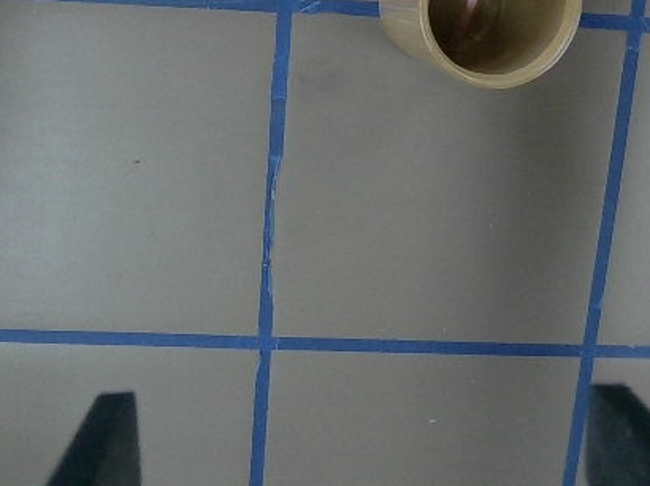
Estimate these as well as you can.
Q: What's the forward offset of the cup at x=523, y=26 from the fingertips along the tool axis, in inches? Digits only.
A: 10.9
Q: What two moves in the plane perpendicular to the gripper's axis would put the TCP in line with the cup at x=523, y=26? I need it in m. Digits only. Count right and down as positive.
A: [+0.114, -0.092]
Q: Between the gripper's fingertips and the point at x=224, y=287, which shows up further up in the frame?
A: the point at x=224, y=287
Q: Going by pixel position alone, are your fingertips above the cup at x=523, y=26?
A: no
